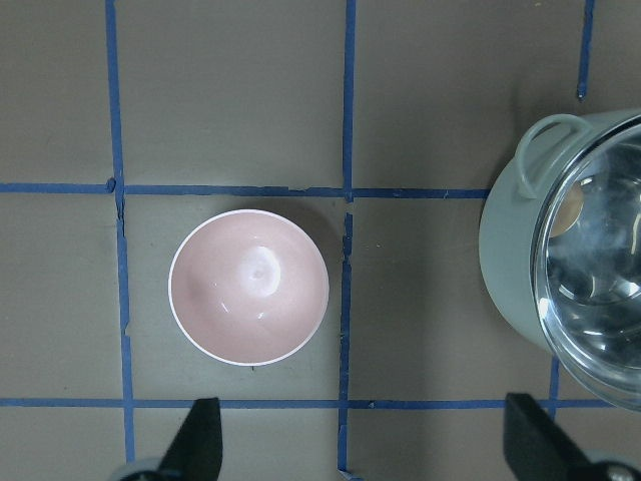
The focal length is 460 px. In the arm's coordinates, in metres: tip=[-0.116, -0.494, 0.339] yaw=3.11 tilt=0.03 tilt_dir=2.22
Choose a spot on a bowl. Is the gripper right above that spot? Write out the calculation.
Bowl: pixel (250, 281)
Spot straight below the gripper: (328, 254)
Gap right in the image ≈ -0.082 m
Gap up in the image ≈ -0.026 m
Image right, in the arm's axes = (cos(yaw), sin(yaw)) = (cos(3.11), sin(3.11)) = (-1.000, 0.032)
Image up, in the arm's axes = (-sin(yaw), cos(yaw)) = (-0.032, -1.000)
Move = gap right * image right + gap up * image up = -0.082 * (-1.000, 0.032) + (-0.026) * (-0.032, -1.000) = (0.083, 0.023) m
Target = tip + move = (-0.116, -0.494) + (0.083, 0.023) = (-0.033, -0.471) m
Length of the move = sqrt(0.083^2 + 0.023^2) = 0.086 m
Lined up (within 0.02 m)? 0.086 >= 0.02, so no
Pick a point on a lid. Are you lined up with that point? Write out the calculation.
Lid: pixel (586, 253)
Spot straight below the gripper: (328, 254)
Gap right in the image ≈ 0.260 m
Gap up in the image ≈ 0.003 m
Image right, in the arm's axes = (cos(yaw), sin(yaw)) = (cos(3.11), sin(3.11)) = (-1.000, 0.032)
Image up, in the arm's axes = (-sin(yaw), cos(yaw)) = (-0.032, -1.000)
Move = gap right * image right + gap up * image up = 0.260 * (-1.000, 0.032) + 0.003 * (-0.032, -1.000) = (-0.260, 0.005) m
Target = tip + move = (-0.116, -0.494) + (-0.260, 0.005) = (-0.376, -0.489) m
Length of the move = sqrt((-0.260)^2 + 0.005^2) = 0.260 m
Lined up (within 0.02 m)? 0.260 >= 0.02, so no
